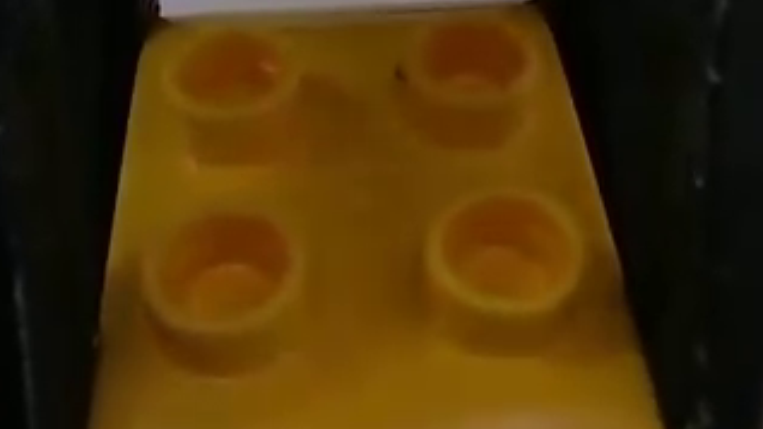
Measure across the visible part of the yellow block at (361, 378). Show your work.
Actual size ~ 3.4 cm
Edge pixels: (99, 378), (646, 378)
Apparent size = 646 - 99 = 547 px
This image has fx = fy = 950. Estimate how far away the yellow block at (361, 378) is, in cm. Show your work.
Depth = focal length * actual size / apparent size = 950 * 3.4 / 547 = 5.9 cm
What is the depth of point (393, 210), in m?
0.07
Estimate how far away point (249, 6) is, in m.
0.17
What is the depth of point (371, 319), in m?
0.06
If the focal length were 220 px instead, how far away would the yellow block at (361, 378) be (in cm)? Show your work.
Depth = focal length * actual size / apparent size = 220 * 3.4 / 547 = 1.4 cm
